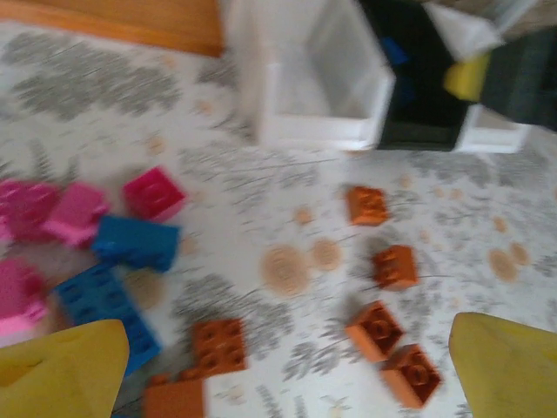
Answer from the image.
**Question:** Using column numbers that increase to the right, is the column of the pink lego at column 153, row 198 the smaller number compared with the pink brick at column 22, row 285?
**Answer:** No

**Question:** If this photo were mirrored by mistake, on which side of the pink lego at column 153, row 198 would the pink brick at column 22, row 285 appear, right or left?
**Answer:** Right

**Question:** Is the small blue brick at column 93, row 295 closer to the right or left edge of the photo?
**Answer:** Left

